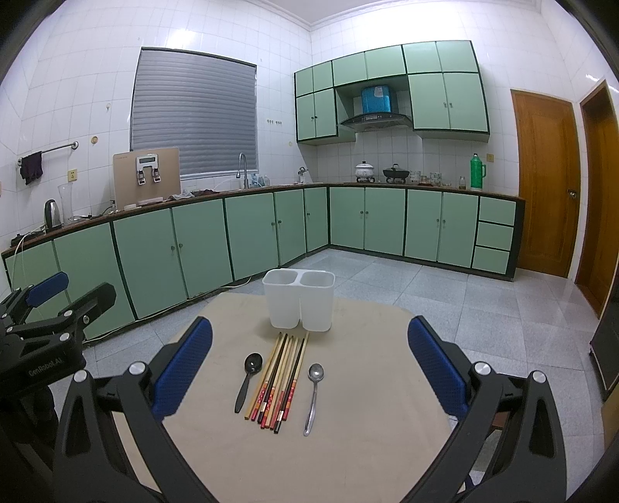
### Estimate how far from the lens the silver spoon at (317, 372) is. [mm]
391 millimetres

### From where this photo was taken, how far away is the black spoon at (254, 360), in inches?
16.1 inches

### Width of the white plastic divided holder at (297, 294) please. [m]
0.142 metres

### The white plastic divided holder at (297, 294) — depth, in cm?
48.5 centimetres

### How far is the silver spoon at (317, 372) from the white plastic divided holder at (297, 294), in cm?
16.6 centimetres

